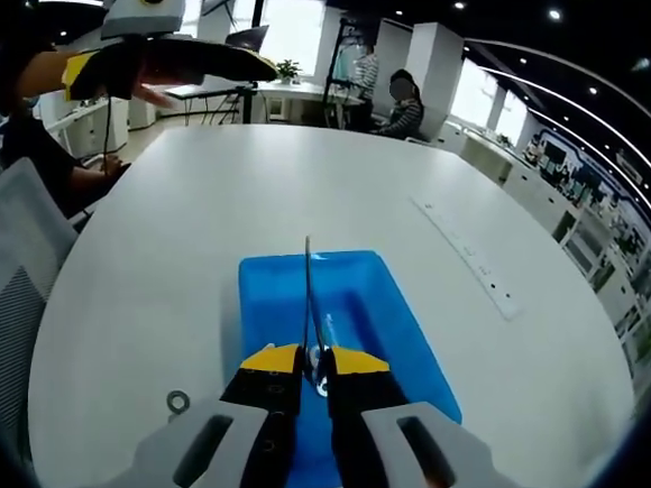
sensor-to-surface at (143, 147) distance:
7 feet
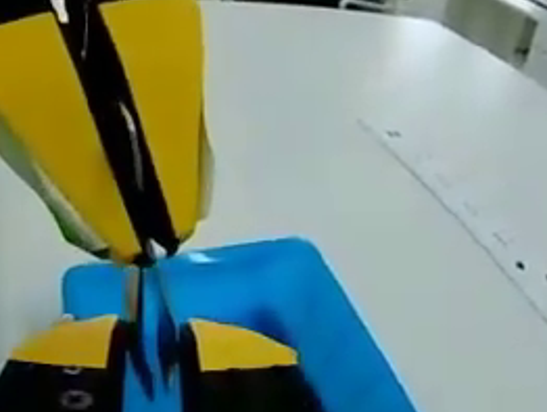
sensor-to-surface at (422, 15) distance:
10 feet
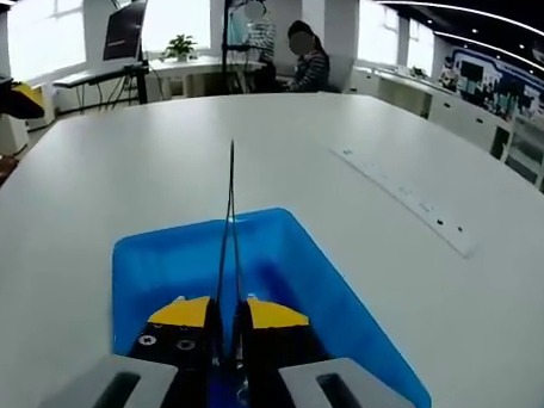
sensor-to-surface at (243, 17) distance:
5 feet
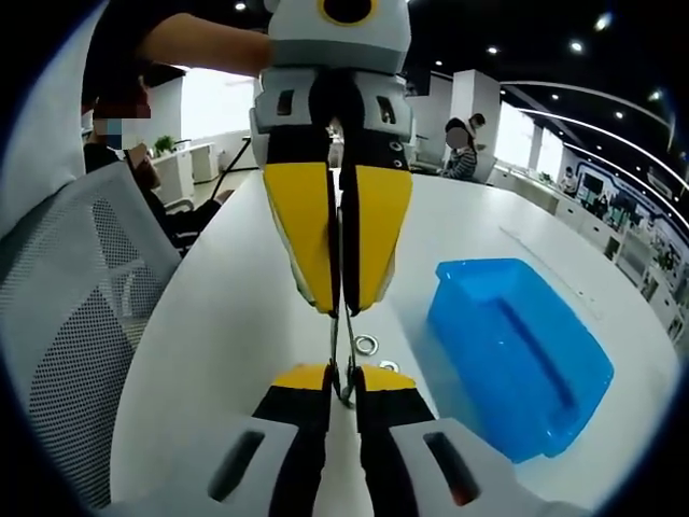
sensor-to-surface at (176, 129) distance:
10 feet
